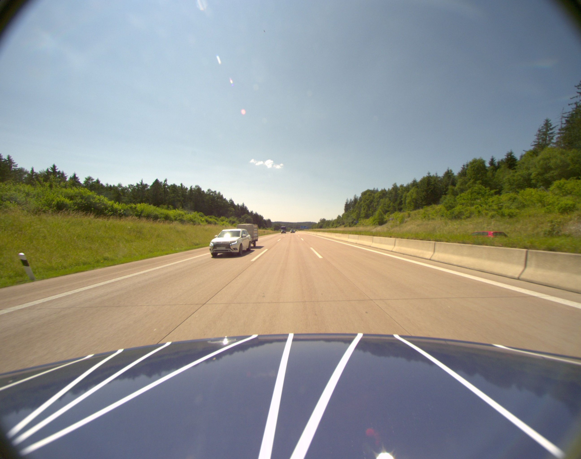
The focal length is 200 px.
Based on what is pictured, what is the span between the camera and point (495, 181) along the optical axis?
56020 millimetres

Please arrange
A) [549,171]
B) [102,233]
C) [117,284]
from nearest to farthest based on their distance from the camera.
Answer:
[117,284], [102,233], [549,171]

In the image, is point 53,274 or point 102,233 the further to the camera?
point 102,233

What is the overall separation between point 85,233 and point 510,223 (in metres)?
49.8

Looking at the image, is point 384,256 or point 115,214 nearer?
point 384,256

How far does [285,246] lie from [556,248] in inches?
618

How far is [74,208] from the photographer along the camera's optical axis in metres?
19.4

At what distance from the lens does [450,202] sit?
48871 mm

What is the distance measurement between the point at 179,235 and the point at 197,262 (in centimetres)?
1658

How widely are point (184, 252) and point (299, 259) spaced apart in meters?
10.7

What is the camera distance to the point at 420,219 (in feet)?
191

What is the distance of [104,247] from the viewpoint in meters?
14.4

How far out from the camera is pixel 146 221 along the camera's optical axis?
23.5 metres

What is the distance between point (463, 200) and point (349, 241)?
45.7m

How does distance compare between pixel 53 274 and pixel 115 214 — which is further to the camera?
pixel 115 214

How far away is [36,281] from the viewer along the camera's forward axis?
7.83m

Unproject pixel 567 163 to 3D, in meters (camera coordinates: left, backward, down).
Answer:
(-48.62, -35.98, -12.08)

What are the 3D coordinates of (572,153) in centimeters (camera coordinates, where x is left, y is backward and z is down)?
(-5532, -4019, -1534)

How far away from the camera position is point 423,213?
57053 mm

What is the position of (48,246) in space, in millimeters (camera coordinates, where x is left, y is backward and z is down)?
(13670, -11460, 808)

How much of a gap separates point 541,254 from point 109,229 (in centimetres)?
2504

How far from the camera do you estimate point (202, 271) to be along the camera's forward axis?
8531mm

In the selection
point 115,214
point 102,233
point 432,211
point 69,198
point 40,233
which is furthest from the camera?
point 432,211
